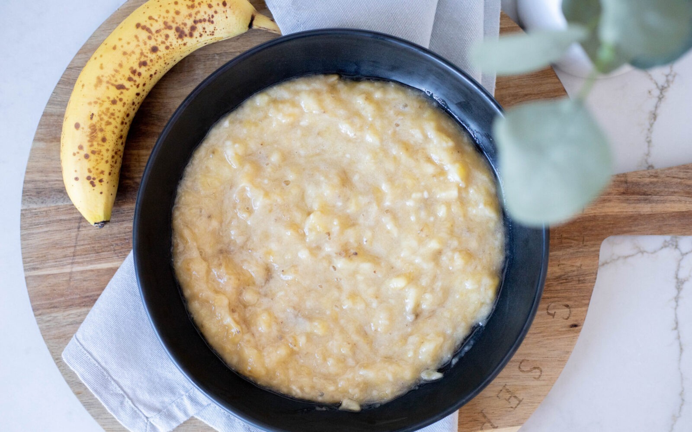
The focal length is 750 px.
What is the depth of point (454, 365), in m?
0.506
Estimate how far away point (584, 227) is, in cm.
53.3
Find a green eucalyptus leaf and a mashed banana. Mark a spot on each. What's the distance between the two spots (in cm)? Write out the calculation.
Green eucalyptus leaf: pixel (551, 160), depth ≈ 28.8 cm
Mashed banana: pixel (336, 239), depth ≈ 49.6 cm
Offset in the image plane ≈ 9.2 cm
Depth offset = 49.6 - 28.8 = 20.8 cm
Total distance = sqrt(offset in the image plane^2 + depth offset^2) = sqrt(9.2^2 + 20.8^2) = 22.7 cm
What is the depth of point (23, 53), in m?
0.603
